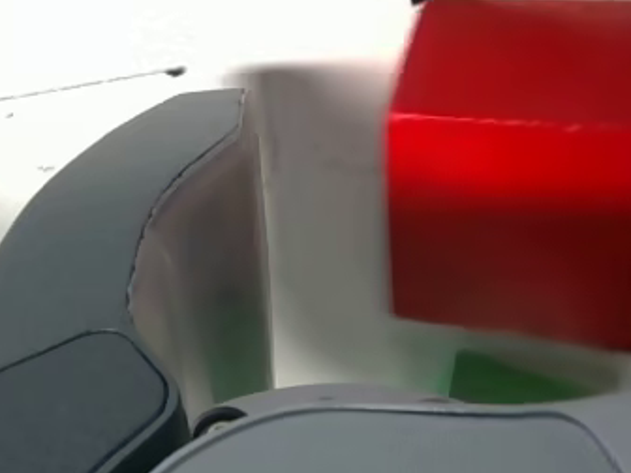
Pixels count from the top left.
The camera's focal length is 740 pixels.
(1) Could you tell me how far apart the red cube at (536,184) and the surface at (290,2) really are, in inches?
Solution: 2.4
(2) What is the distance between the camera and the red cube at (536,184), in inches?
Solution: 4.0
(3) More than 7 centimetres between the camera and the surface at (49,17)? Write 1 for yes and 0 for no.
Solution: 1
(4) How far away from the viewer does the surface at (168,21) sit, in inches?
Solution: 5.7
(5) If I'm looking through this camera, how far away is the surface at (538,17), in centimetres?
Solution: 11.9
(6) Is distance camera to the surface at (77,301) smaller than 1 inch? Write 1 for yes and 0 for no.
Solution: 0
